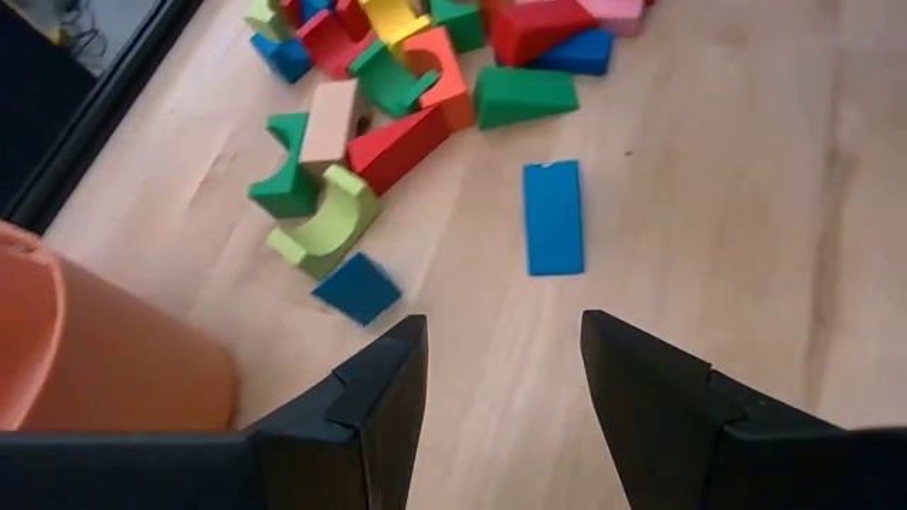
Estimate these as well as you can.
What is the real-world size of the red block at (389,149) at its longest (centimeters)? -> 6.1 cm.
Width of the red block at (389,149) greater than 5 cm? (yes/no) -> No.
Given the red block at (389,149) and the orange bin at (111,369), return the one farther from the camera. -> The red block.
